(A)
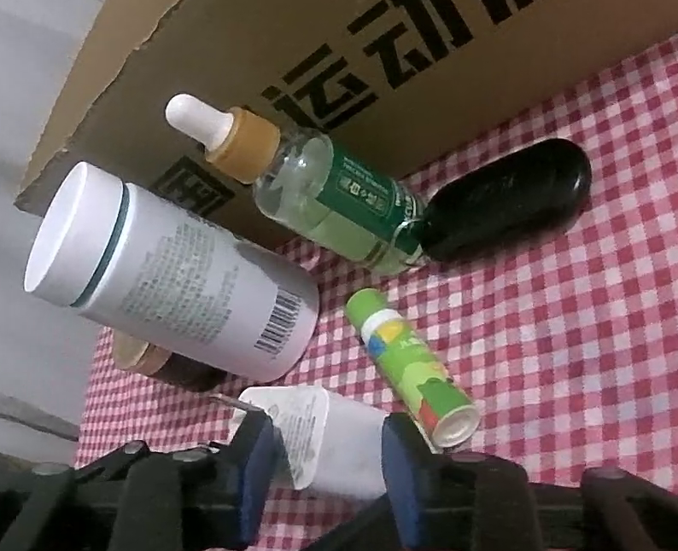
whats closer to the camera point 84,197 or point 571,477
Point 571,477
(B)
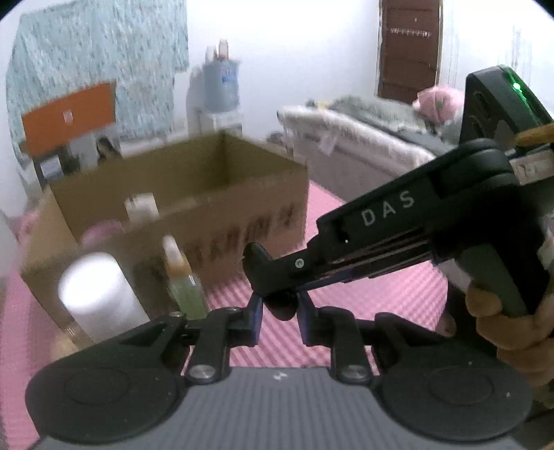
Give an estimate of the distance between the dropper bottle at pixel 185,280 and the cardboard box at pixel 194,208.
61 mm
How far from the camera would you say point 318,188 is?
461 mm
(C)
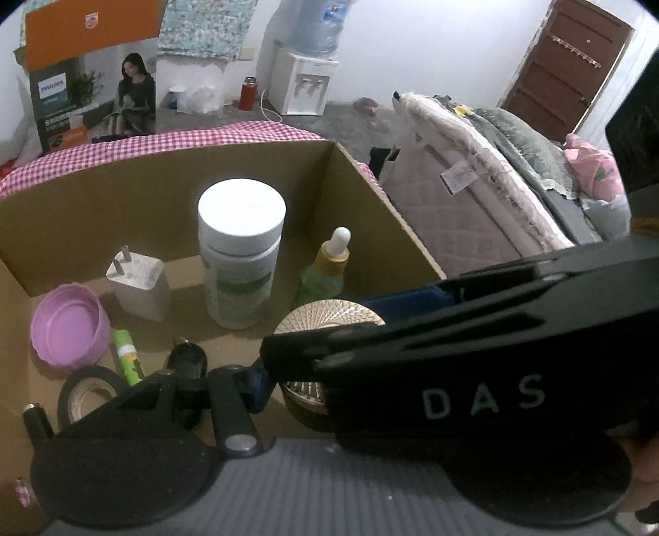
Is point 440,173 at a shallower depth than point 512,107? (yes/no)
Yes
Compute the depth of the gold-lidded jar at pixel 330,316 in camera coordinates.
136 mm
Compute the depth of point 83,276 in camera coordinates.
208 mm
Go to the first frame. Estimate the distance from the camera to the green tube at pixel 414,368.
185 mm
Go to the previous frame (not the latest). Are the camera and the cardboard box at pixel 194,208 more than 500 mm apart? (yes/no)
No
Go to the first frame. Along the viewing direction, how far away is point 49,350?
1230 mm
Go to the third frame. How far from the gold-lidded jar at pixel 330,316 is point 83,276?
232 mm
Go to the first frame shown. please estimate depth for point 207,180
248 mm
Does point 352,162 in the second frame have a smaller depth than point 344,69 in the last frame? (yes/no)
Yes
